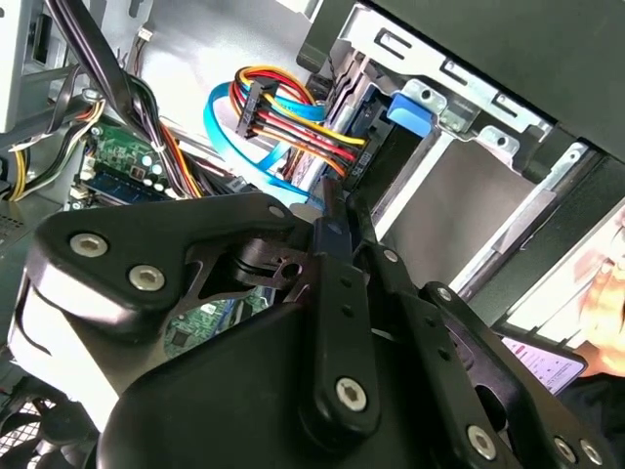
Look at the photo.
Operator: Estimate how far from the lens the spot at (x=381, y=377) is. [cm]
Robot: 8.4 centimeters from the camera.
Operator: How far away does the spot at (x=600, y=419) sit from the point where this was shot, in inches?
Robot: Estimated at 20.0 inches.
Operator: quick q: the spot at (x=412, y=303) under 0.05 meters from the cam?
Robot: Nope.
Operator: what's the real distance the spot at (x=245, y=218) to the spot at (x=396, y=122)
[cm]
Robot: About 7.2 centimeters apart.
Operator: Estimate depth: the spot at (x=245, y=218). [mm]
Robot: Depth: 106 millimeters.
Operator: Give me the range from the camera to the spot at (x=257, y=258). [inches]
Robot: Estimated at 4.5 inches.
